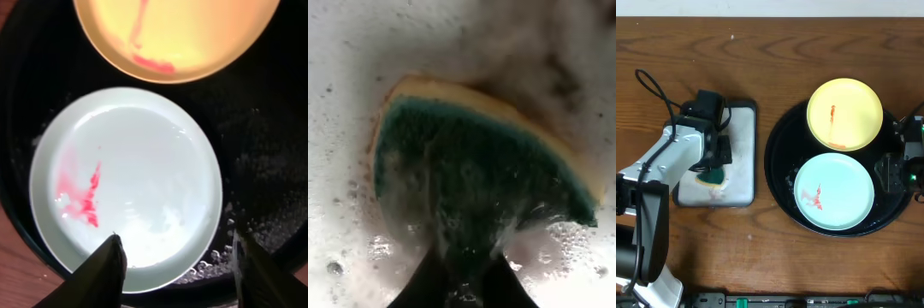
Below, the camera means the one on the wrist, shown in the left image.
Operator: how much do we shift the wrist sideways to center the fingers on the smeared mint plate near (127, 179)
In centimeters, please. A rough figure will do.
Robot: It comes to 4 cm left.
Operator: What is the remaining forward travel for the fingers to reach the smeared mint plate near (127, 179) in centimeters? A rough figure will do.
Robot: Around 16 cm to go.
